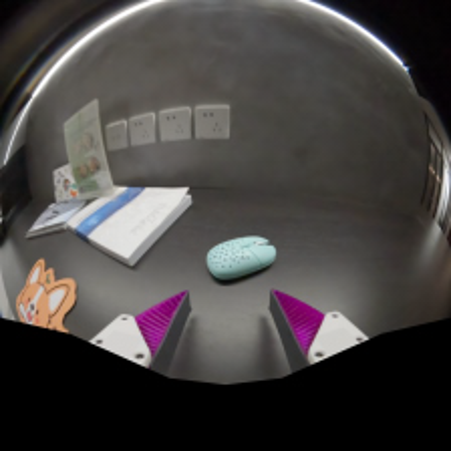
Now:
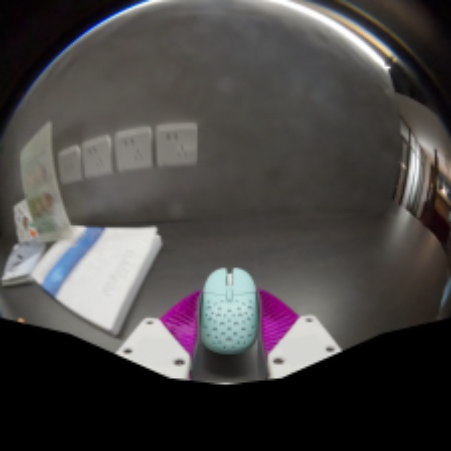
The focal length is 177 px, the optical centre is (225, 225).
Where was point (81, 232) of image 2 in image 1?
[122, 191]
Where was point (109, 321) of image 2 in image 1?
[129, 252]
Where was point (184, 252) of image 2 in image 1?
[209, 212]
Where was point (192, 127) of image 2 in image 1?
[225, 108]
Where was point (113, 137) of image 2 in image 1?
[157, 113]
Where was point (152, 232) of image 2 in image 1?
[184, 191]
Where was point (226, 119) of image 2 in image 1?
[256, 102]
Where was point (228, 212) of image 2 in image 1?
[257, 185]
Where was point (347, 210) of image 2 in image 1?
[375, 202]
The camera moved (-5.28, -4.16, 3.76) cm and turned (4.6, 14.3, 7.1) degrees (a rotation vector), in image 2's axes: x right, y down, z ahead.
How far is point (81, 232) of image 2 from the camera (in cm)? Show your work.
In image 1: (122, 191)
Lens distortion: too large to triangulate
Depth by eye ≈ 32.4 cm
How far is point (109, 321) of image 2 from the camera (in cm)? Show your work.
In image 1: (129, 252)
Lens distortion: too large to triangulate
Depth by eye ≈ 16.4 cm
